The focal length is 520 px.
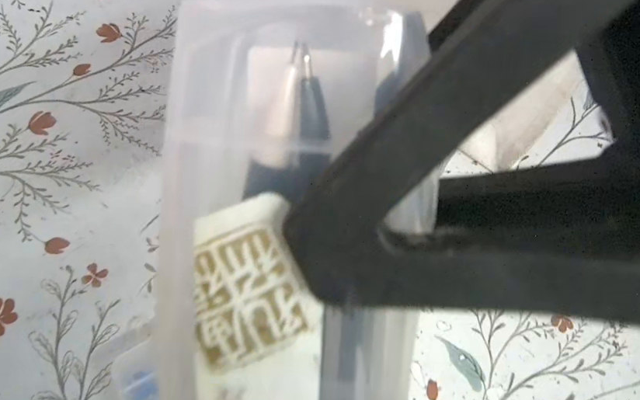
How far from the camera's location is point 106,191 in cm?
28.9

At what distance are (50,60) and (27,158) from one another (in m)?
0.065

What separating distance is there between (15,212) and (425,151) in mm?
271

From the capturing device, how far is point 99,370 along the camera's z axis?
0.834 feet

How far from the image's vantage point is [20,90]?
12.07 inches

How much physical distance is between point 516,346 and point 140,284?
0.653 feet

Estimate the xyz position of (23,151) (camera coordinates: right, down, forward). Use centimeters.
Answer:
(-16.5, -2.7, 29.2)

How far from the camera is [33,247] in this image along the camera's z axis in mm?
272

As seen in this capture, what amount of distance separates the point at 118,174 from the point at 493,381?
0.226 meters

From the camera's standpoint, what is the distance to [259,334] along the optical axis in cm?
9.1

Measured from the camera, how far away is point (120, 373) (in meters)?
0.255

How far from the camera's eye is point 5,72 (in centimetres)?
31.0

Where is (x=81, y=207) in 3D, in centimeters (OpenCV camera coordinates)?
(-12.8, 0.3, 28.4)

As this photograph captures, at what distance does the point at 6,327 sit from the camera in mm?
256

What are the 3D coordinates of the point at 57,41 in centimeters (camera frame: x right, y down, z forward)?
(-16.6, -9.5, 32.4)

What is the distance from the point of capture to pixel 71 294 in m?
0.266
